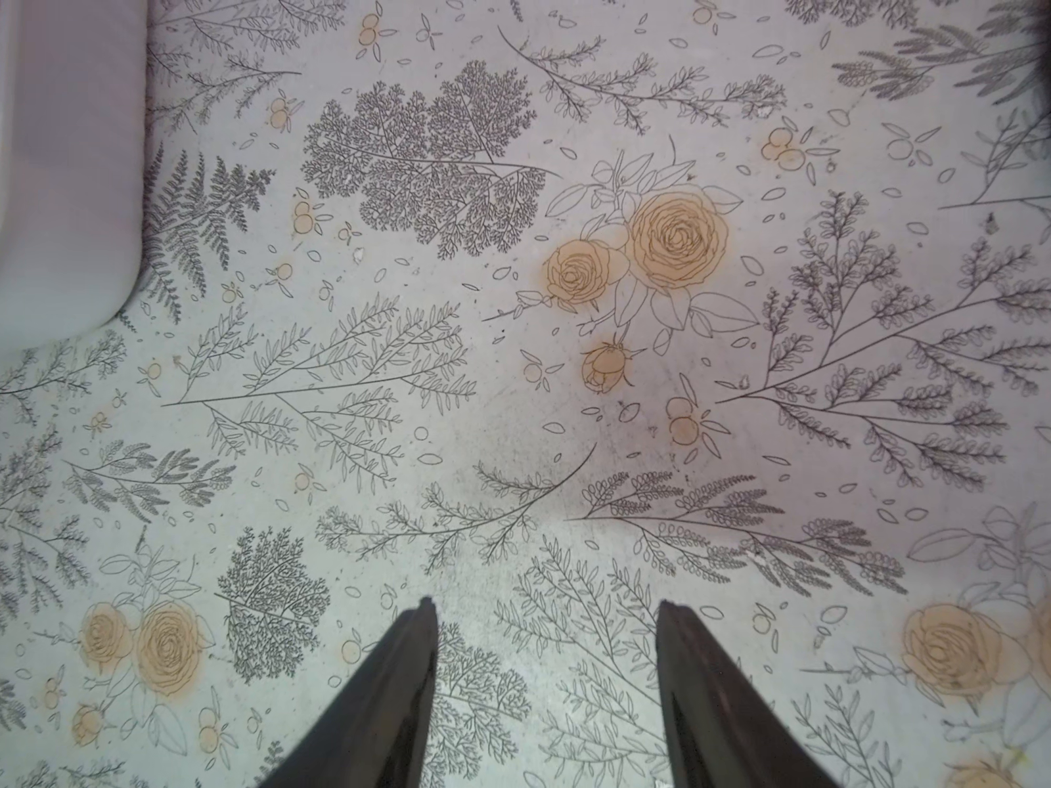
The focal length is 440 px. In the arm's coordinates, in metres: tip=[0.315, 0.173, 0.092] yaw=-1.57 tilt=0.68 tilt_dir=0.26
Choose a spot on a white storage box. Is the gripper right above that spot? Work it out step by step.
White storage box: at (44, 274)
Spot straight below the gripper: (584, 566)
Offset right in the picture ≈ -0.244 m
Offset up in the picture ≈ 0.113 m
Picture right, in the arm's axes = (cos(yaw), sin(yaw)) = (cos(-1.57), sin(-1.57)) = (0.001, -1.000)
Picture up, in the arm's axes = (-sin(yaw), cos(yaw)) = (1.000, 0.001)
Move = offset right * picture right + offset up * picture up = -0.244 * (0.001, -1.000) + 0.113 * (1.000, 0.001) = (0.113, 0.244) m
New position = tip + move = (0.315, 0.173) + (0.113, 0.244) = (0.428, 0.417) m
Distance to move = sqrt(0.113^2 + 0.244^2) = 0.269 m
Lined up (within 0.02 m)? 0.269 >= 0.02, so no
